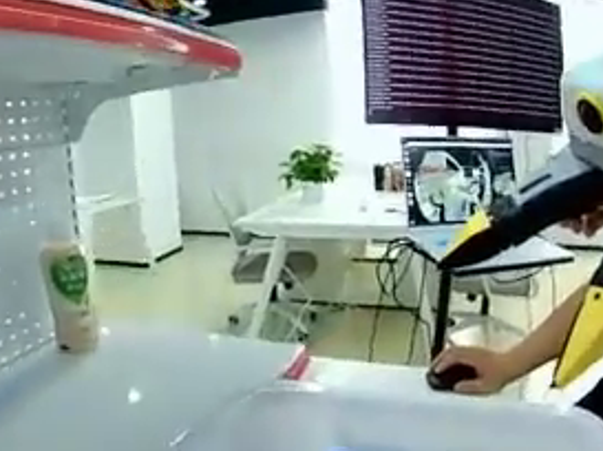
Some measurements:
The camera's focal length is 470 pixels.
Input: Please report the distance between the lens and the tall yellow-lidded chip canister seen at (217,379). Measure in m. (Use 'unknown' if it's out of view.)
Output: unknown
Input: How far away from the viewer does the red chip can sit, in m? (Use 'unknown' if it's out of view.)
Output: unknown
Input: At which pixel can you see the green label, and how far away, in m? (Use 'unknown' if it's out of view.)
Output: (69,297), 0.53 metres
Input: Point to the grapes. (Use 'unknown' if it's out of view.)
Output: unknown
Input: At which pixel can you see a counter shelf, and how far away, in m? (Use 'unknown' if it's out of view.)
Output: (85,432), 0.38 metres
Input: Depth of the point at (396,421) from the viewer, in m?
Output: 0.33
Input: What's the as-the-crow-flies distance from the point at (303,89) to the point at (195,127), in m?
Output: 1.30
